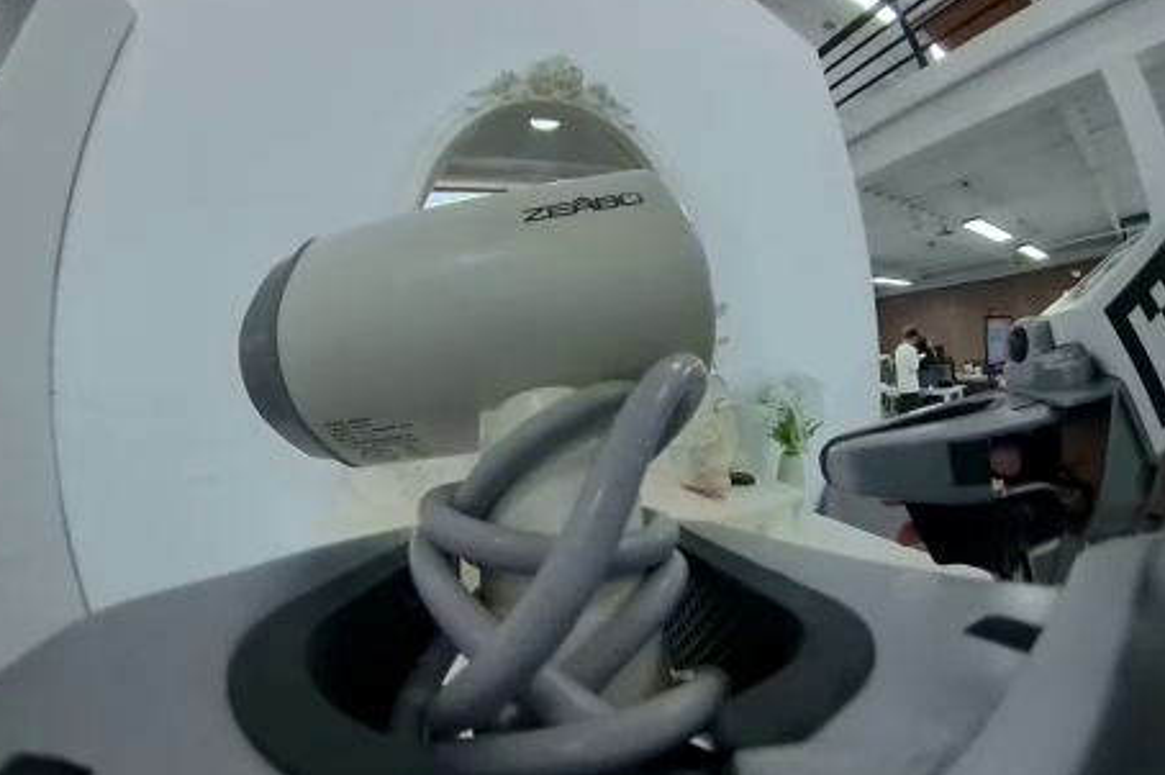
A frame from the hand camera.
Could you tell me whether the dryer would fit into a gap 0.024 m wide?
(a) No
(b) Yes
(a) No
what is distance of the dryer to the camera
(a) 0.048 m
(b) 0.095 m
(b) 0.095 m
